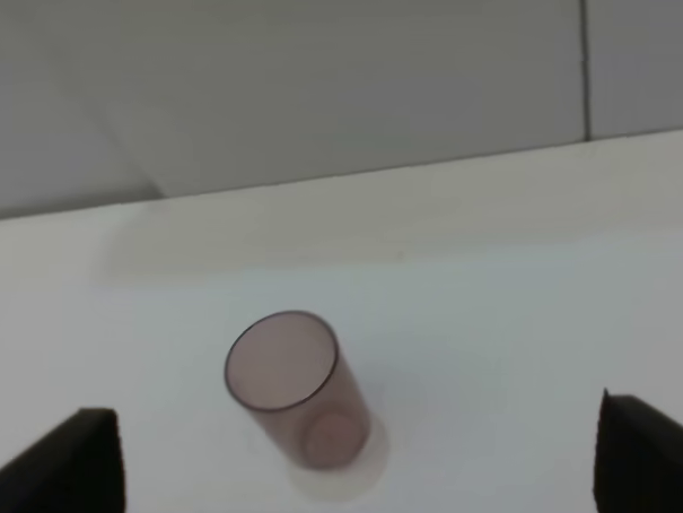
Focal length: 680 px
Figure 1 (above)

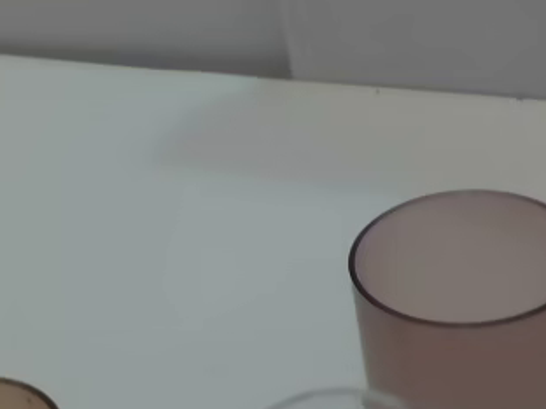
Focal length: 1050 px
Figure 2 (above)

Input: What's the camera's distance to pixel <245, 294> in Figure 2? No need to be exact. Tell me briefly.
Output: About 0.47 m.
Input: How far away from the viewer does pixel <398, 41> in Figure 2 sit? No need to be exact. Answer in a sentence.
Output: The camera is 0.60 m from pixel <398, 41> in Figure 2.
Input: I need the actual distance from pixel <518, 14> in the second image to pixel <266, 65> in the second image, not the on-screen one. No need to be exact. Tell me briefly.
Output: ~0.16 m
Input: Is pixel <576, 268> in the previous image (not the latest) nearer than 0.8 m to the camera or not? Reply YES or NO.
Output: YES
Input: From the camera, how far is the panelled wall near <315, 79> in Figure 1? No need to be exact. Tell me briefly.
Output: Somewhere near 0.55 m.
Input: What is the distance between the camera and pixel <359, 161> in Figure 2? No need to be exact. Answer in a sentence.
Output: That's 0.55 m.
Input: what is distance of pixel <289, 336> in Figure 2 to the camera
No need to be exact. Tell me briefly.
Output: Somewhere near 0.44 m.
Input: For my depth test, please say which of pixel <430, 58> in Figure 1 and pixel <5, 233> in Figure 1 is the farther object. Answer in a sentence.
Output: I think pixel <5, 233> in Figure 1.
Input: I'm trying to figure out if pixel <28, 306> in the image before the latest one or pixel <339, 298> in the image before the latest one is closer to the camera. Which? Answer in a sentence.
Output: Pixel <339, 298> in the image before the latest one sits closer.
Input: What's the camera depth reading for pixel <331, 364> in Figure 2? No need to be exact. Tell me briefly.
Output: 0.42 m from the camera.
